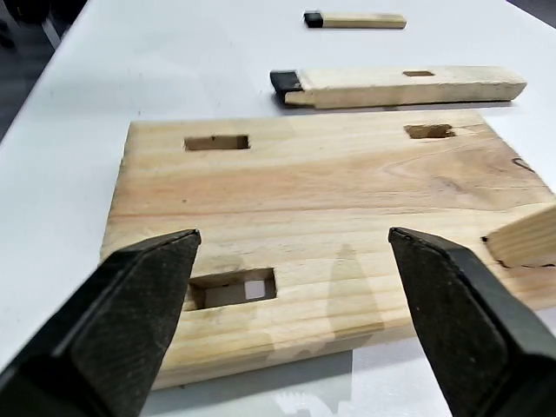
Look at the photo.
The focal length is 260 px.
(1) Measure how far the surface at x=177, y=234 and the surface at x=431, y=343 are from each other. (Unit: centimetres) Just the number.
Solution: 8.3
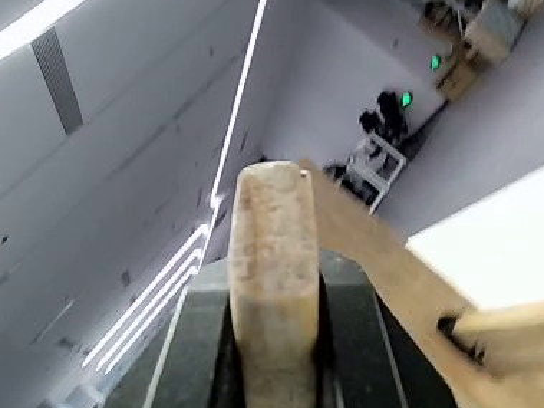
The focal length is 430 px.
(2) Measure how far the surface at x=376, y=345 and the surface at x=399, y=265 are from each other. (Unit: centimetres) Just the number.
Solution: 12.6
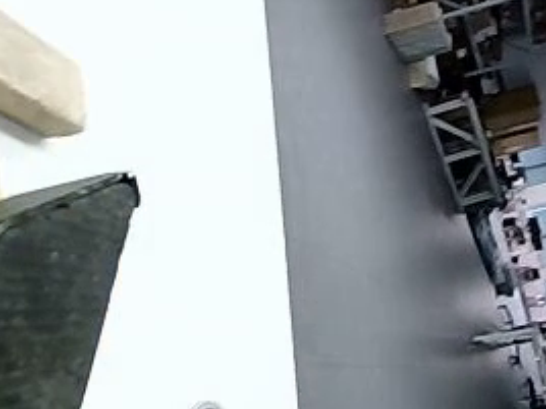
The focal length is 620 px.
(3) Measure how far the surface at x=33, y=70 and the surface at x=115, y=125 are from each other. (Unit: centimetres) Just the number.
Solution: 7.4
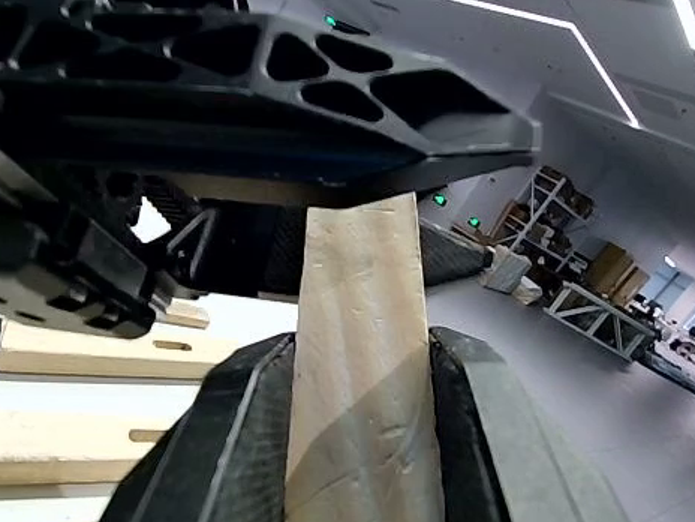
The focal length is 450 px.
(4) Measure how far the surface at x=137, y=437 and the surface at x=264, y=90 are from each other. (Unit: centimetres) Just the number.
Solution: 28.0
